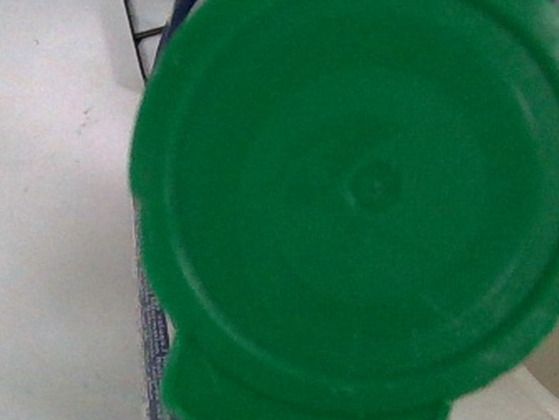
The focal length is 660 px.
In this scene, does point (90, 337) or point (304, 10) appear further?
point (90, 337)

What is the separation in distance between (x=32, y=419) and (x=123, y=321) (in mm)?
46

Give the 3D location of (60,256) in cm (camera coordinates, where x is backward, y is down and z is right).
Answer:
(-25.2, 1.8, -8.5)

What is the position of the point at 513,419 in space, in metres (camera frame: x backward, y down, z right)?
(-0.185, 0.056, 0.062)

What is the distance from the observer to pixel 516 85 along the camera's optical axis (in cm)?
5.2

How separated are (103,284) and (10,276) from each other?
37mm

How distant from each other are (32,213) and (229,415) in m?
0.222

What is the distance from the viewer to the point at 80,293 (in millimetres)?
247

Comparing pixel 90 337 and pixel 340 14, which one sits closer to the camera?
pixel 340 14

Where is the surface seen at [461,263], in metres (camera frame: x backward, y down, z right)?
(-0.055, 0.004, 0.014)

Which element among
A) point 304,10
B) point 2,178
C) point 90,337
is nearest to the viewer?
point 304,10

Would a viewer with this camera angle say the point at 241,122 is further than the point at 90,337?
No

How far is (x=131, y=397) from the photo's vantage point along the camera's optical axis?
9.23 inches

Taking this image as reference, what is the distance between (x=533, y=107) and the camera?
0.052m

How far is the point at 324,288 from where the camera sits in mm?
55

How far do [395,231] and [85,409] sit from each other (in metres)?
0.206

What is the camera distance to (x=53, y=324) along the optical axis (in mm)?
242

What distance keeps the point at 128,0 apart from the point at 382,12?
0.863 feet

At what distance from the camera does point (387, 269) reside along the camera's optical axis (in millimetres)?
55

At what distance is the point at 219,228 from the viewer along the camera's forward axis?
0.178 feet

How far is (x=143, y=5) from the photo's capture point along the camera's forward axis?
0.290 meters

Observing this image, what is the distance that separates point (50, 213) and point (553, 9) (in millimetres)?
236

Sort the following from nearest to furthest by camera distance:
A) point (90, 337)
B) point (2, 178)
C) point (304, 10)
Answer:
point (304, 10), point (90, 337), point (2, 178)
